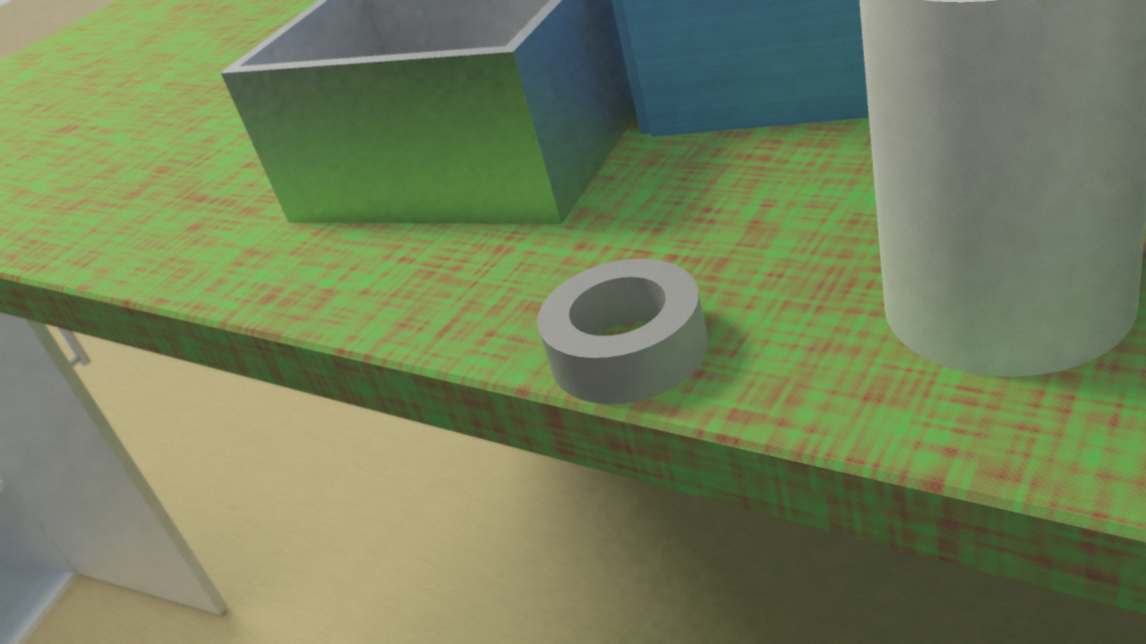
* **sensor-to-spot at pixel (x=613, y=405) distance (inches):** 13.1
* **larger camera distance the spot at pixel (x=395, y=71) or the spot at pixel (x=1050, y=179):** spot at pixel (x=395, y=71)
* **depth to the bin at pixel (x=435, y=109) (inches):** 16.6
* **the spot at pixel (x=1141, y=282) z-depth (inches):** 12.7
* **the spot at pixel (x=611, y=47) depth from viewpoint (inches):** 18.5
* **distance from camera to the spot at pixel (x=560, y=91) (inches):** 16.8
